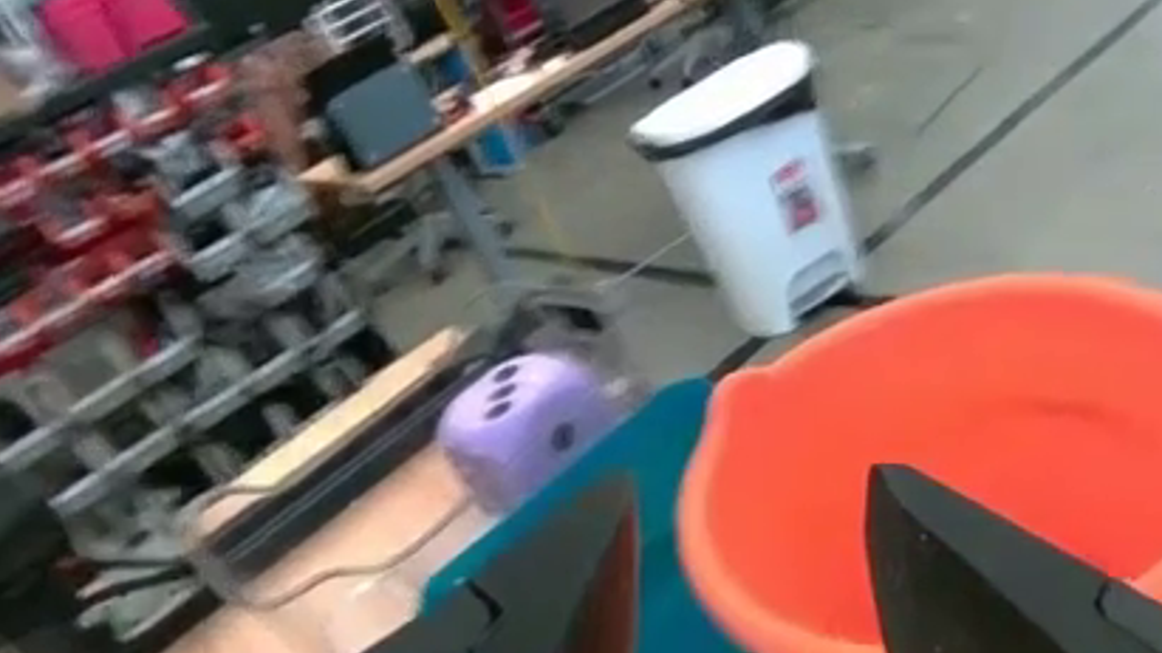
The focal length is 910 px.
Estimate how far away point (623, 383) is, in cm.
55.6
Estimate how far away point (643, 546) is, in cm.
48.6
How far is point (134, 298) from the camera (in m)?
2.051
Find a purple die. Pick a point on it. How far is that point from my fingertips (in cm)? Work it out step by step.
Where the fingertips would meet: at (749, 500), depth ≈ 10.9 cm
Purple die: at (532, 411), depth ≈ 51.1 cm
Forward = object depth - fingertip depth = 51.1 - 10.9 = 40.2 cm
Right of the fingertips ≈ -8.2 cm
Down from the fingertips ≈ 1.9 cm
Straight-line distance = √(forward² + right² + down²) = √(40.2² + (-8.2)² + 1.9²) = 41.1 cm
